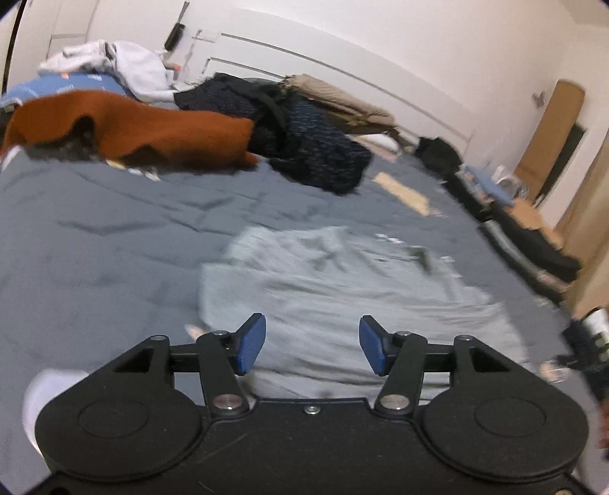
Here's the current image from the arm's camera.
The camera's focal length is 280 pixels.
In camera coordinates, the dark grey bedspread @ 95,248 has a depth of 221mm.
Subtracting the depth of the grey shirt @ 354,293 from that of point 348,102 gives 917mm.
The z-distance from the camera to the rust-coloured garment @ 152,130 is 368mm.
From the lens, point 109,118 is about 315mm away.
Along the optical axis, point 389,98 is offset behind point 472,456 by 1449mm.
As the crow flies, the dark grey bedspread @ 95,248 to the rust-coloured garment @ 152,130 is 241mm.
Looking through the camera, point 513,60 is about 1308mm away.
